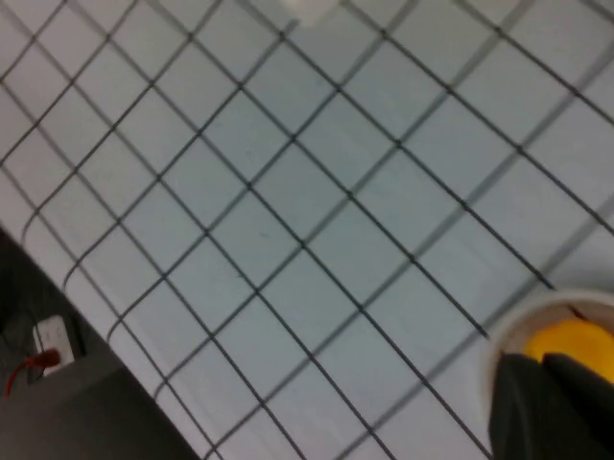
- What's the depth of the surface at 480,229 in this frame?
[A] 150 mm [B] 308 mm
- B
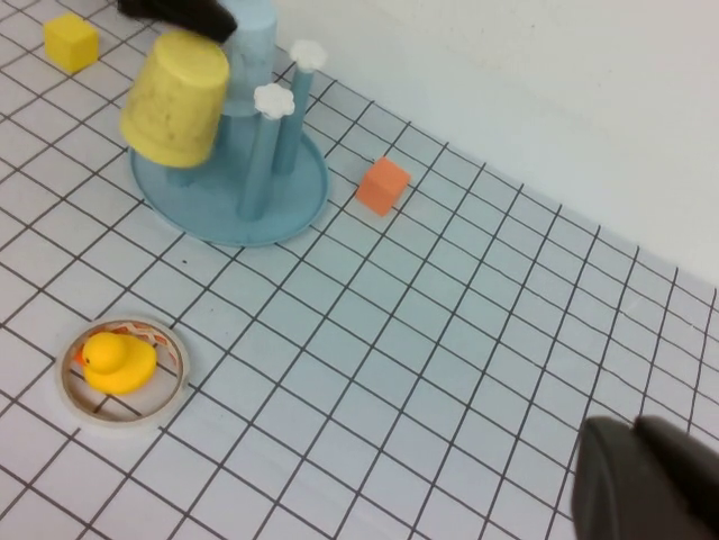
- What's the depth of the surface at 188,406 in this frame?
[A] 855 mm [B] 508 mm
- B
